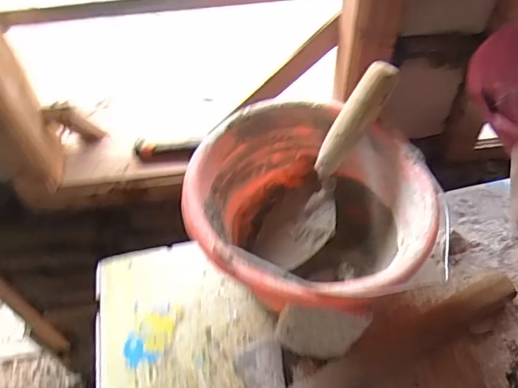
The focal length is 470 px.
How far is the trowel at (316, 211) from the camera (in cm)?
50.9
